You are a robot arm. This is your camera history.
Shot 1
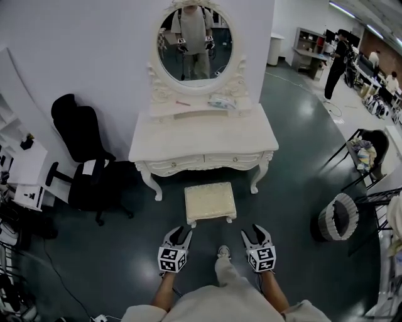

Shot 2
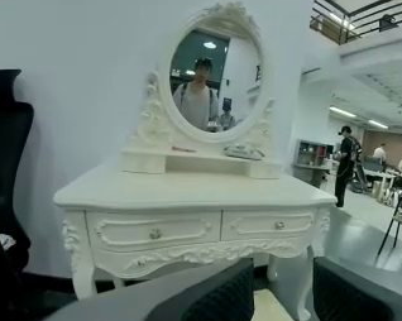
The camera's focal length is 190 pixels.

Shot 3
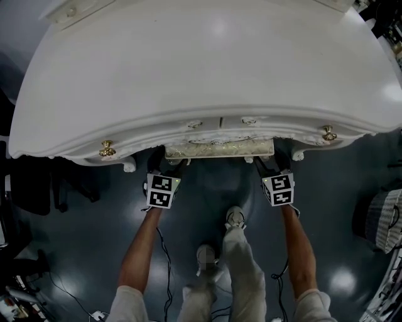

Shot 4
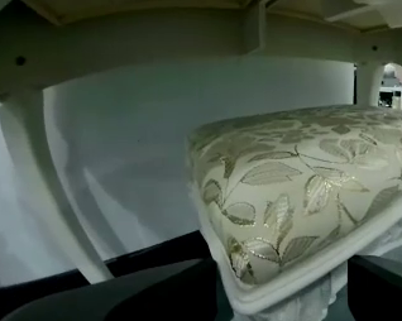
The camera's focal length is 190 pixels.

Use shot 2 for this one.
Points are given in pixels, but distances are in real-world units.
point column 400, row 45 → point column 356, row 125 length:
3363 mm
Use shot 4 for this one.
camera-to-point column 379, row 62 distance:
366 mm
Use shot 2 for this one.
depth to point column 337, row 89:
3524 mm
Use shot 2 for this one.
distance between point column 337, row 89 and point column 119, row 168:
4680 mm
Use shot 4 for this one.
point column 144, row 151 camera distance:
469 mm
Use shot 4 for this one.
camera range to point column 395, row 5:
63 mm
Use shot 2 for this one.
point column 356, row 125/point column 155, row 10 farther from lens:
point column 356, row 125
